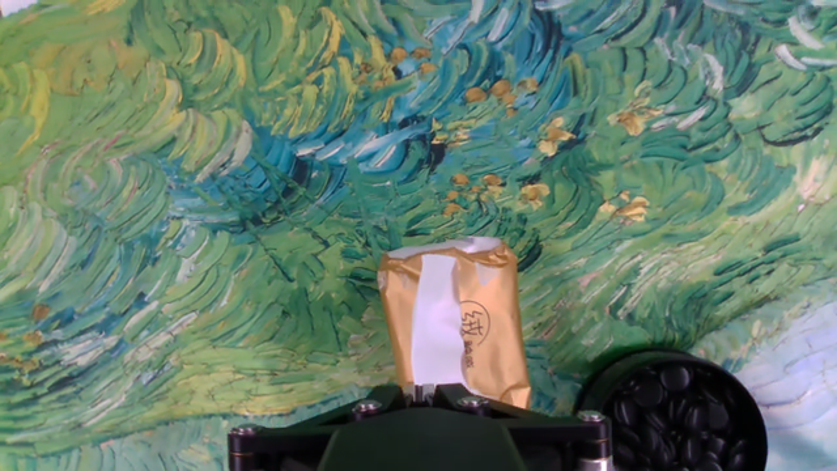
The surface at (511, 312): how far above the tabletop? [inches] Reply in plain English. It's 2.0 inches up.
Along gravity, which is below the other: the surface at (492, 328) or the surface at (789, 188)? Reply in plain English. It's the surface at (789, 188).
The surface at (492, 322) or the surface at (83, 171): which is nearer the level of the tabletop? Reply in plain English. It's the surface at (83, 171).
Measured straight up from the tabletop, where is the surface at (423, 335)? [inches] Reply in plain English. Its height is 3.9 inches.
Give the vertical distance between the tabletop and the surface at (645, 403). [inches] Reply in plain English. It's 1.6 inches up.
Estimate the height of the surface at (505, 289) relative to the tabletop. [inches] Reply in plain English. Its height is 2.0 inches.
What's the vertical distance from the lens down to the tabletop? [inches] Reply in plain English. The camera is at 17.8 inches.
